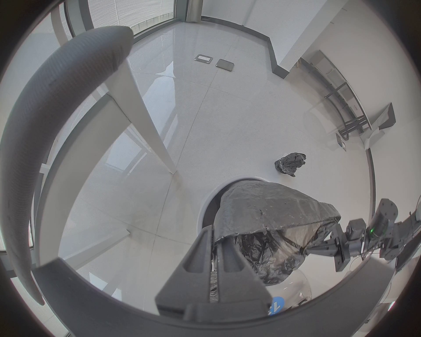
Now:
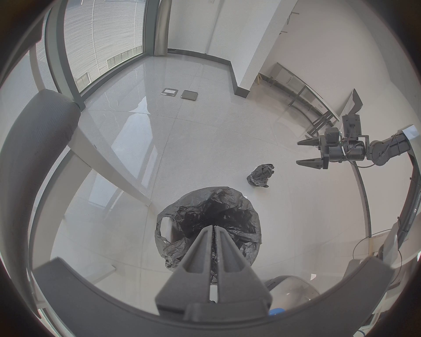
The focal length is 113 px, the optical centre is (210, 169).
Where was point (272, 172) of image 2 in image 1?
[303, 162]
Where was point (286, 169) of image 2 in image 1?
[312, 163]
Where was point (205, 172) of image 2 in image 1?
[235, 148]
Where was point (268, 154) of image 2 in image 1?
[297, 143]
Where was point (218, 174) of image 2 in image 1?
[247, 153]
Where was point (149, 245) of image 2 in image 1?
[168, 214]
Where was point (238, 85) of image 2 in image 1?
[278, 64]
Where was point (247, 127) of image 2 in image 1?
[281, 110]
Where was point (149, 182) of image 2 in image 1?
[176, 149]
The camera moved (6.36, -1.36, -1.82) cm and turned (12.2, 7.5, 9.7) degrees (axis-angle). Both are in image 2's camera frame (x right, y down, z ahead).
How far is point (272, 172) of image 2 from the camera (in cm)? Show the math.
Same point in image 1: (303, 162)
Lens distortion: too large to triangulate
Estimated depth ~ 48.5 cm
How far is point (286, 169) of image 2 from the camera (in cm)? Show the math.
Same point in image 1: (312, 163)
Lens distortion: too large to triangulate
Estimated depth ~ 73.4 cm
